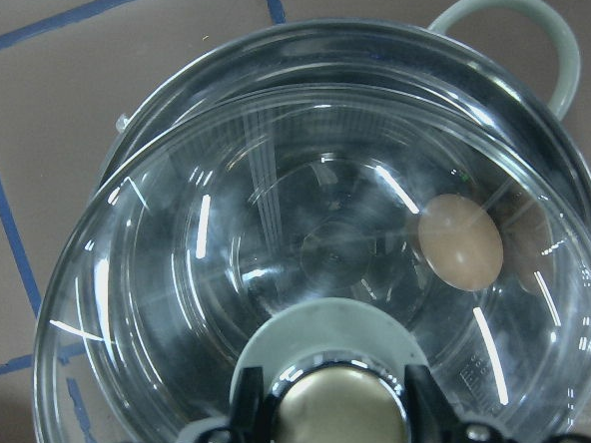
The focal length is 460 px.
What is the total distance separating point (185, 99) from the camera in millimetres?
205

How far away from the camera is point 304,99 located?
20.2 centimetres

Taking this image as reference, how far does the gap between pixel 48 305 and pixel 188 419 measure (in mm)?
92

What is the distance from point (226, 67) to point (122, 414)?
6.63 inches

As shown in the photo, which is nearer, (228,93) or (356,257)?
(228,93)

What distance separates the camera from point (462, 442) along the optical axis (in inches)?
4.20

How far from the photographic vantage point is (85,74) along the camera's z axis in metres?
0.34

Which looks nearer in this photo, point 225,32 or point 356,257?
point 356,257

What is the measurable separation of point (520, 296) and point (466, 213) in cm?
4.9

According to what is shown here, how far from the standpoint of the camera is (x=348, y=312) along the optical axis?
163mm

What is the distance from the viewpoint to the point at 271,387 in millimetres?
142

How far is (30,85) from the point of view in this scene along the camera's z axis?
0.34m

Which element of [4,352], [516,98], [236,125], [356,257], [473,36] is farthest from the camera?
[4,352]

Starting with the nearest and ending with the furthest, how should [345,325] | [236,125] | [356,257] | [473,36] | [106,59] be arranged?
[345,325], [236,125], [356,257], [473,36], [106,59]

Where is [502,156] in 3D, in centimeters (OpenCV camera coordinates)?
(8.7, -2.7, 19.2)

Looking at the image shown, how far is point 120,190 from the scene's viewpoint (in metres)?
0.20

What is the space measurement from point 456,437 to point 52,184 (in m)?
0.34

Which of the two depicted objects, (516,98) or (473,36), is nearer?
(516,98)

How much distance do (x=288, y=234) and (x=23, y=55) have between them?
246mm

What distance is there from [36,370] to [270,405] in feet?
0.38

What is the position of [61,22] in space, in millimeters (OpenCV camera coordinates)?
(-170, -145, 337)

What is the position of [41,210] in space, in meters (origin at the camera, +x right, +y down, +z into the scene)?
(-0.193, -0.009, 0.353)

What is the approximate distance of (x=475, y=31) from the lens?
310 millimetres
